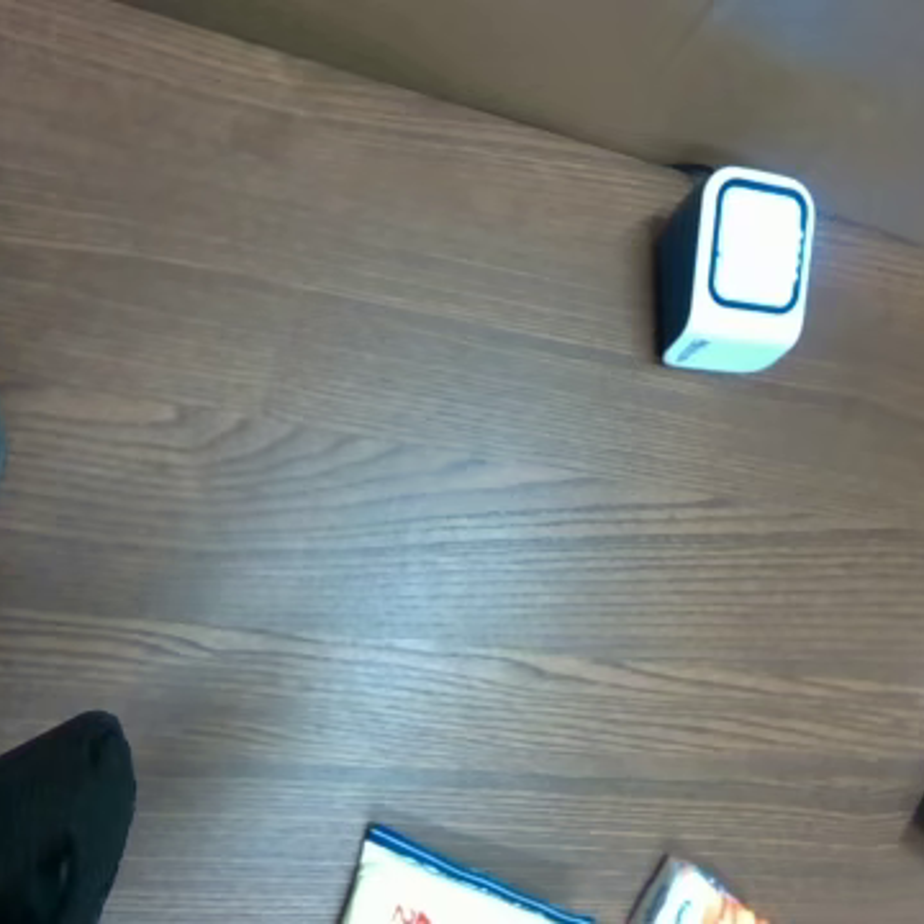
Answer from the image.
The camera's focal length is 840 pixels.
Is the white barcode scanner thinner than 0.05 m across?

Nope.

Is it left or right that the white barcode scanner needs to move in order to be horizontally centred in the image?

Left.

